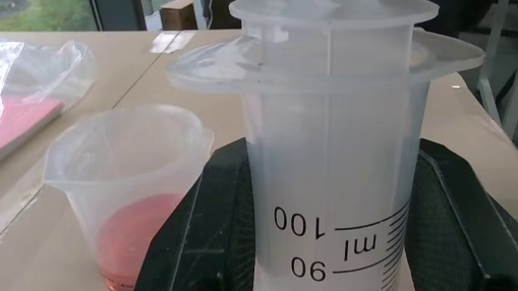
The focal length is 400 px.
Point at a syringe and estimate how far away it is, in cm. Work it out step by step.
Location: (330, 185)
Edge pixels: (168, 72), (417, 152)
Apparent size = sqrt((417 - 168)^2 + (152 - 72)^2) = 262 px
Actual size ≈ 4.9 cm
Depth = focal length * actual size / apparent size = 400 * 4.9 / 262 = 7.5 cm
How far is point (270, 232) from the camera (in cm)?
8.2
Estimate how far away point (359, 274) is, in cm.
8.1
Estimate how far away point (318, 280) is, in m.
0.081
